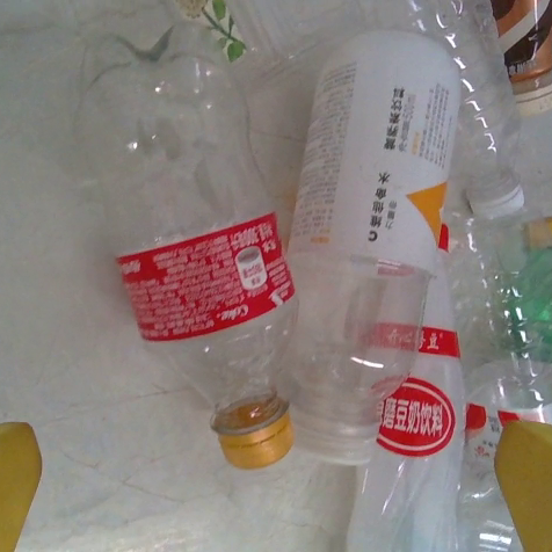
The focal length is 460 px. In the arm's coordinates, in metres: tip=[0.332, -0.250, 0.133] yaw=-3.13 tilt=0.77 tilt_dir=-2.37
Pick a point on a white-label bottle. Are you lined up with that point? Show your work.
White-label bottle: at (375, 146)
Where the gripper would land if lowered vertically: (108, 374)
Error right in the picture ≈ 0.086 m
Error up in the picture ≈ 0.091 m
Picture right, in the arm's axes = (cos(yaw), sin(yaw)) = (cos(-3.13), sin(-3.13)) = (-1.000, -0.012)
Picture up, in the arm's axes = (-sin(yaw), cos(yaw)) = (0.012, -1.000)
Move = error right × picture right + error up × picture up = 0.086 × (-1.000, -0.012) + 0.091 × (0.012, -1.000) = (-0.085, -0.092) m
Goal = tip + move = (0.332, -0.250) + (-0.085, -0.092) = (0.247, -0.342) m
Length of the move = √((-0.085)² + (-0.092)²) = 0.125 m
Lined up (within 0.02 m)? 0.125 ≥ 0.02, so no
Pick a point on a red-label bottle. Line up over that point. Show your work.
Red-label bottle: at (203, 274)
Where the gripper would land if lowered vertically: (108, 374)
Error right in the picture ≈ 0.012 m
Error up in the picture ≈ 0.038 m
Picture right, in the arm's axes = (cos(yaw), sin(yaw)) = (cos(-3.13), sin(-3.13)) = (-1.000, -0.012)
Picture up, in the arm's axes = (-sin(yaw), cos(yaw)) = (0.012, -1.000)
Move = error right × picture right + error up × picture up = 0.012 × (-1.000, -0.012) + 0.038 × (0.012, -1.000) = (-0.012, -0.038) m
Goal = tip + move = (0.332, -0.250) + (-0.012, -0.038) = (0.320, -0.288) m
Length of the move = √((-0.012)² + (-0.038)²) = 0.040 m
Already lined up (within 0.02 m)? 0.040 ≥ 0.02, so no
